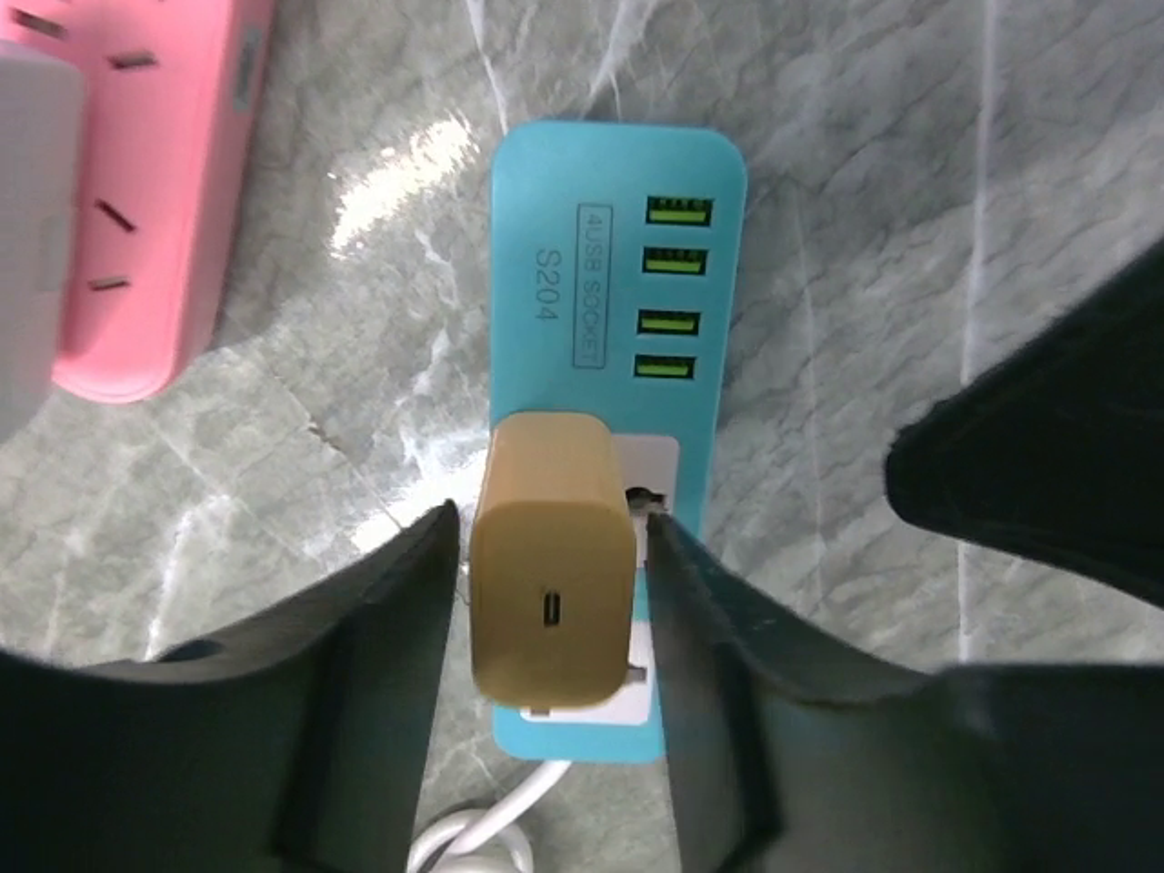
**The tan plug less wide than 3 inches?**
Yes

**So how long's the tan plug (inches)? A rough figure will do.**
2

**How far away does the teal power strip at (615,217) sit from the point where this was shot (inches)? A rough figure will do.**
5

